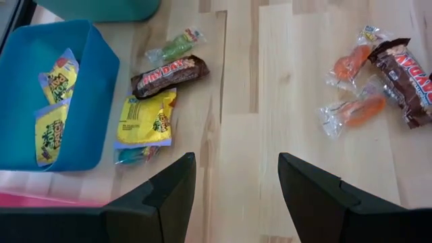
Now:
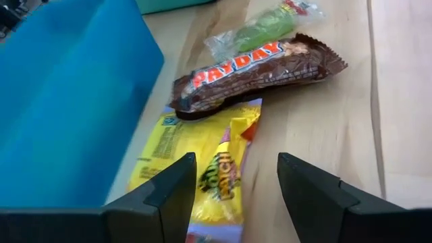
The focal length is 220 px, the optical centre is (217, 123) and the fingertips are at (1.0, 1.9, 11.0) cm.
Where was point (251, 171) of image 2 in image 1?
[175, 119]
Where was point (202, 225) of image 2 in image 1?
[156, 142]
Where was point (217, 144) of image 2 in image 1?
[158, 110]
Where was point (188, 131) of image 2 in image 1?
[143, 105]
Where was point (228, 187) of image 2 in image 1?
[164, 126]
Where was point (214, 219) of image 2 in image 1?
[161, 139]
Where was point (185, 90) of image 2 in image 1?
[139, 85]
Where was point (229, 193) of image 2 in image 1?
[165, 128]
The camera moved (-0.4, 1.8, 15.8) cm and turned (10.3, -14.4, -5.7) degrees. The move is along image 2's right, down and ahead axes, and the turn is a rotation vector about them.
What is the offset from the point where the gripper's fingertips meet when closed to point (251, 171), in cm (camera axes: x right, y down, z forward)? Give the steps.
Match in image 1: (175, 119)
Lens distortion: small
With the camera's turn undone = (175, 119) rotated by (-10.3, 14.4, 5.7) degrees = (229, 157)
Disparity in x = 229 − 251 = -22 px
Pixels from centre = 229 − 217 = 12 px
Depth = (focal length × move right − pixels from centre × move ahead) / disparity = (220 × (-0.4) − 12 × 15.8) / (-22) = (-88 − 189.6) / (-22) = -277.6 / (-22) = 12.6 cm
Right of the camera = (x − centre x) × depth / focal length = (251 − 217) × 12.6 / 220 = 1.9 cm
Down from the camera = (y − centre y) × depth / focal length = (171 − 123) × 12.6 / 220 = 2.7 cm
From the fingertips = (right, down, depth) − fingertips = (1.9, 2.7, 12.6) − (1.0, 1.9, 11.0) = (0.9, 0.8, 1.6) cm
Between the fingers? maybe
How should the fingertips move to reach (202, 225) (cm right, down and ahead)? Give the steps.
Match in image 1: (156, 142)
Lens distortion: small
With the camera's turn undone = (156, 142) rotated by (-10.3, 14.4, 5.7) degrees = (208, 178)
Disparity in y = 178 − 225 = -47 px
Pixels from centre = 178 − 123 = 55 px
Depth = (focal length × move down − pixels from centre × move ahead) / disparity = (220 × 1.8 − 55 × 15.8) / (-47) = (396 − 869) / (-47) = -473 / (-47) = 10.1 cm
Right of the camera = (x − centre x) × depth / focal length = (202 − 217) × 10.1 / 220 = -0.7 cm
Down from the camera = (y − centre y) × depth / focal length = (225 − 123) × 10.1 / 220 = 4.7 cm
From the fingertips = (right, down, depth) − fingertips = (-0.7, 4.7, 10.1) − (1.0, 1.9, 11.0) = (-1.7, 2.8, -0.9) cm
Between the fingers? no
